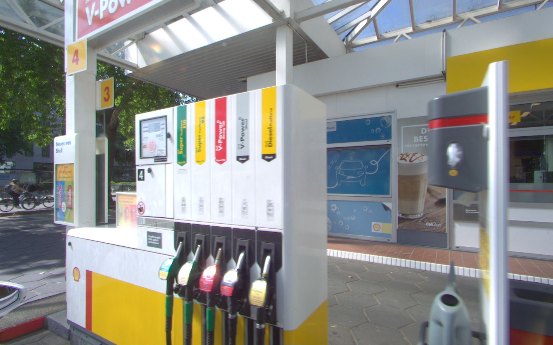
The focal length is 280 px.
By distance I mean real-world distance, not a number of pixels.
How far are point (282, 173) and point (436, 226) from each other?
17.3ft

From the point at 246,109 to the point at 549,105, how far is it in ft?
23.2

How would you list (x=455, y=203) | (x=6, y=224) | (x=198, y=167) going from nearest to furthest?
(x=198, y=167) → (x=455, y=203) → (x=6, y=224)

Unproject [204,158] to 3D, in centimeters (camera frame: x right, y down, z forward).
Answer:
(-39, -10, 150)

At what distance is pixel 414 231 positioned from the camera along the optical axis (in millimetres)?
5937

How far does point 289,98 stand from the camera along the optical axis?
1349mm

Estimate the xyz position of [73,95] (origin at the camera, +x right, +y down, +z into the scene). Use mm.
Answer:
(-2065, -807, 2878)

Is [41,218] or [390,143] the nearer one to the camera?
[390,143]

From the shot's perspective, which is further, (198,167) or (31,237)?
(31,237)

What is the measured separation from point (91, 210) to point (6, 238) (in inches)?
281

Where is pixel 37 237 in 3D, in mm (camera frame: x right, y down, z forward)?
(-6650, 1610, 7860)

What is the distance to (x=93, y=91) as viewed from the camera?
300cm

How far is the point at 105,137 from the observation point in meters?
3.10

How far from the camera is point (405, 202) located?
6.05m

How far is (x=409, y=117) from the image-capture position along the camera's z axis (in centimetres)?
602

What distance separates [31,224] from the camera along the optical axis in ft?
32.7

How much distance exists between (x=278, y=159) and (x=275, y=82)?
0.50 metres

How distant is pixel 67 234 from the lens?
26.5 ft

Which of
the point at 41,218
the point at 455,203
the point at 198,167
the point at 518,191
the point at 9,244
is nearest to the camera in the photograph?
the point at 518,191

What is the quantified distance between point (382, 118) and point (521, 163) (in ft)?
18.0

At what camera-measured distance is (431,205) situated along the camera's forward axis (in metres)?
5.80

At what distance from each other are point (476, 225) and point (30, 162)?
223 feet

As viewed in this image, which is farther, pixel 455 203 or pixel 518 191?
pixel 455 203
